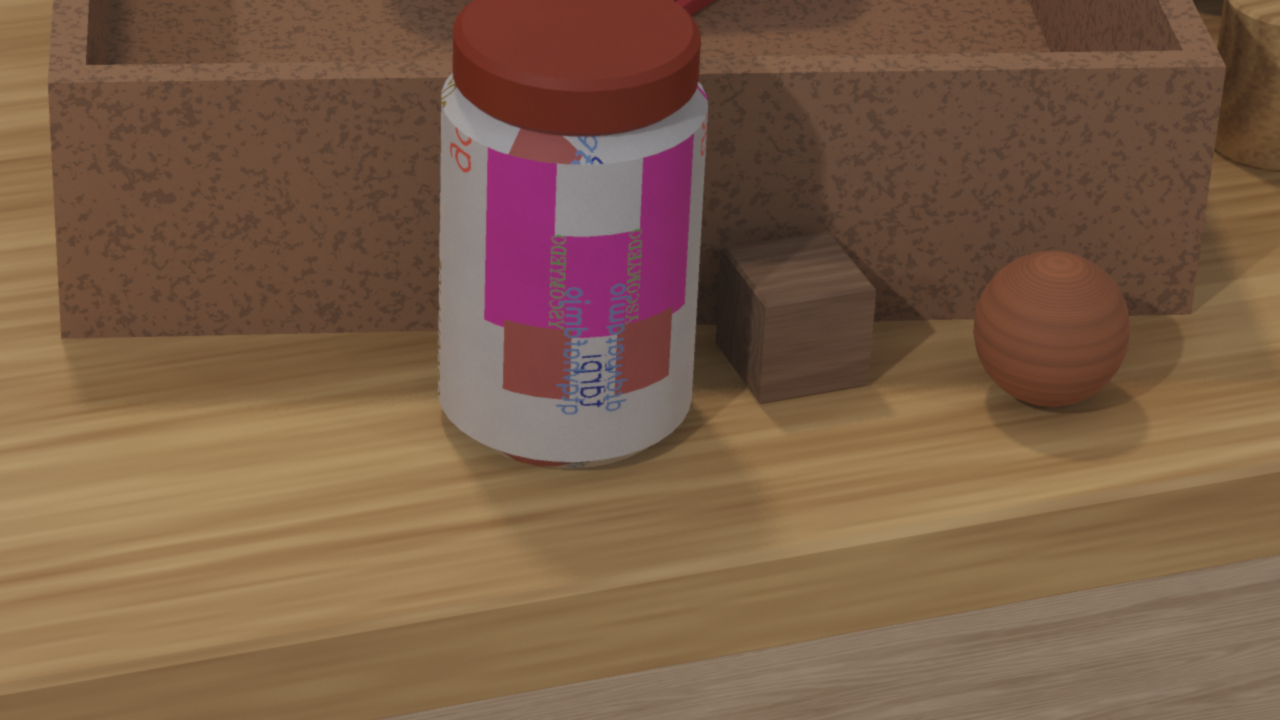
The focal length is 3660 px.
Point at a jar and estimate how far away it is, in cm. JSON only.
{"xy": [570, 226], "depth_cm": 86.4}
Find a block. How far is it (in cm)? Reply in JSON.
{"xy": [795, 317], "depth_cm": 92.5}
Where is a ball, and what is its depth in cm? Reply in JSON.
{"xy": [1051, 328], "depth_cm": 91.6}
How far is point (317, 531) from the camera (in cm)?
88.1
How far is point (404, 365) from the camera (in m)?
0.945
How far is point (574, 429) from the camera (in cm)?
89.5
